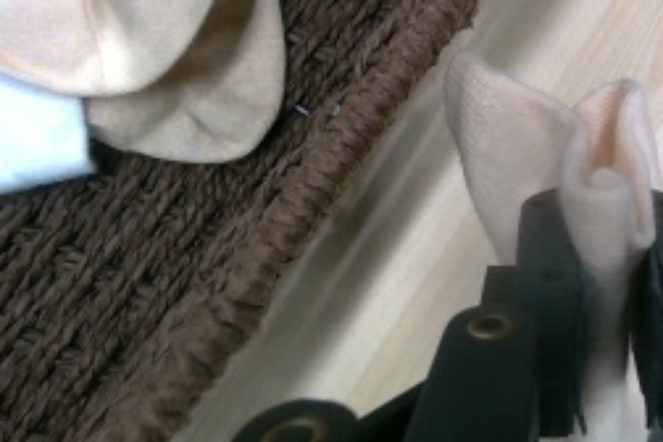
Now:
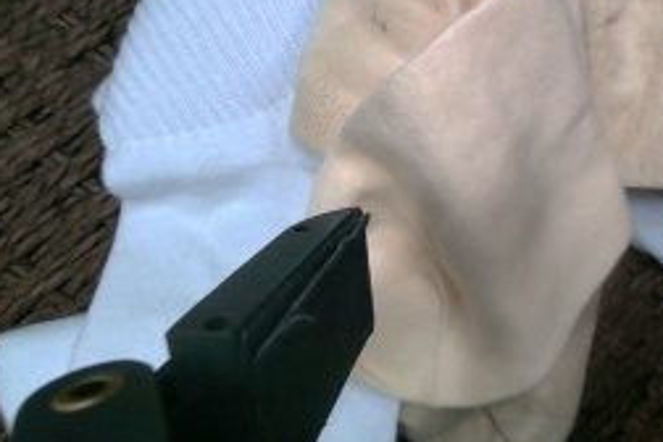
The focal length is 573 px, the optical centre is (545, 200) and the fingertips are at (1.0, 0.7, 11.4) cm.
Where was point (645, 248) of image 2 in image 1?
out of view
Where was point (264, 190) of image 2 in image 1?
out of view
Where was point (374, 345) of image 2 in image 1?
[19, 43]
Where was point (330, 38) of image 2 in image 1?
out of view
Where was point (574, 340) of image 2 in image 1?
[262, 40]
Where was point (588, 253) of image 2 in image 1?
out of view
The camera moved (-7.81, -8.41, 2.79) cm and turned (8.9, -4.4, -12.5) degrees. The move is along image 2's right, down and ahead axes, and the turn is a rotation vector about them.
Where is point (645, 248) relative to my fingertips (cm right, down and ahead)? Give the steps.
In image 1: out of view, so can't triangulate
Estimated depth: about 18.3 cm
Right of the camera = (x - centre x) * depth / focal length = (645 - 545) * 18.3 / 573 = 3.2 cm
Down from the camera = (y - centre y) * depth / focal length = (248 - 200) * 18.3 / 573 = 1.5 cm
From the fingertips = (right, down, depth) - fingertips = (3.2, 1.5, 18.3) - (1.0, 0.7, 11.4) = (2.2, 0.8, 6.9) cm
Between the fingers? no
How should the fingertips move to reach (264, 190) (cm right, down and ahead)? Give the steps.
In image 1: out of view, so can't triangulate
Estimated depth: about 15.3 cm
Right of the camera = (x - centre x) * depth / focal length = (264 - 545) * 15.3 / 573 = -7.5 cm
Down from the camera = (y - centre y) * depth / focal length = (190 - 200) * 15.3 / 573 = -0.3 cm
From the fingertips = (right, down, depth) - fingertips = (-7.5, -0.3, 15.3) - (1.0, 0.7, 11.4) = (-8.5, -1.0, 3.9) cm
Between the fingers? no
